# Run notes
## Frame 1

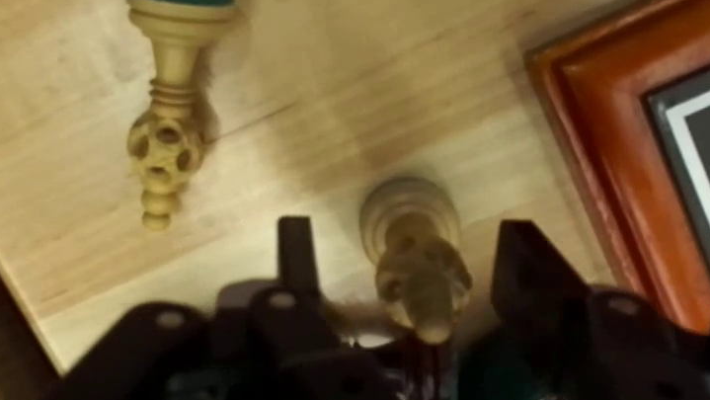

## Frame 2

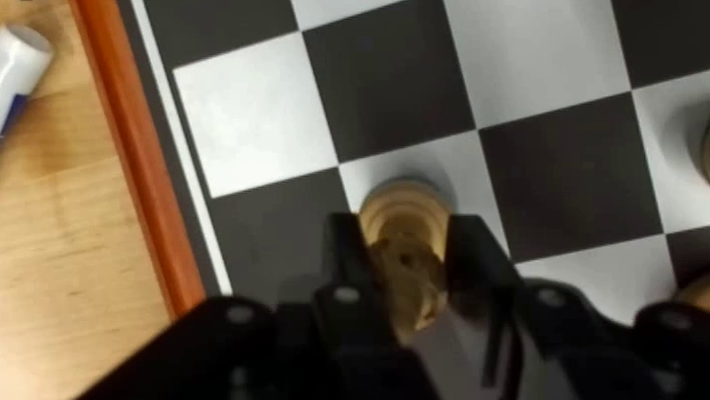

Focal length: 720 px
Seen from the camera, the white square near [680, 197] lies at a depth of 20.9 cm.
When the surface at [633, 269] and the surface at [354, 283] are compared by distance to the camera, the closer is the surface at [354, 283].
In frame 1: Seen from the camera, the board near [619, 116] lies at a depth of 18.0 cm.
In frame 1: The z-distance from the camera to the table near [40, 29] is 19.2 cm.
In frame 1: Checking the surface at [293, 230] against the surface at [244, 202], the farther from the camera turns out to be the surface at [244, 202].
